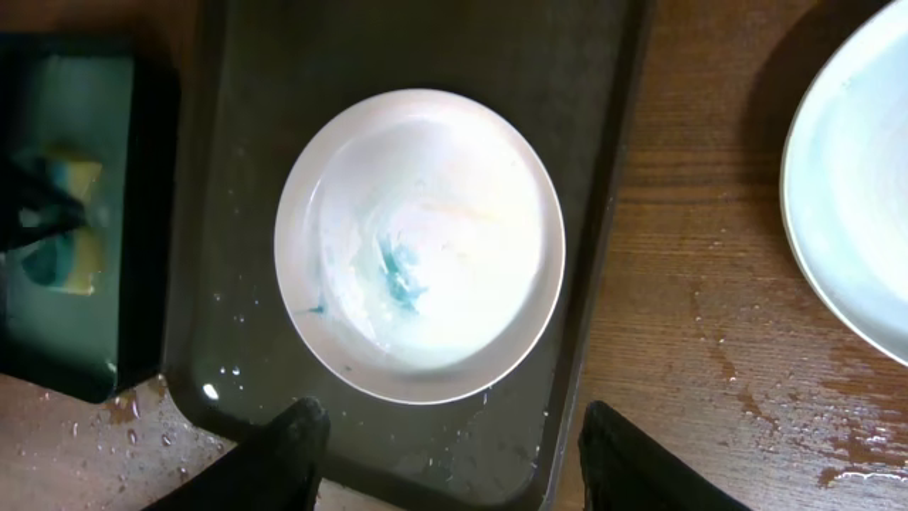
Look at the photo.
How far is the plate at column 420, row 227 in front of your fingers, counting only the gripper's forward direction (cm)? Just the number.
19.7

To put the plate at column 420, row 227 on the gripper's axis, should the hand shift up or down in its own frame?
down

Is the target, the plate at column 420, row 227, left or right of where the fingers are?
left

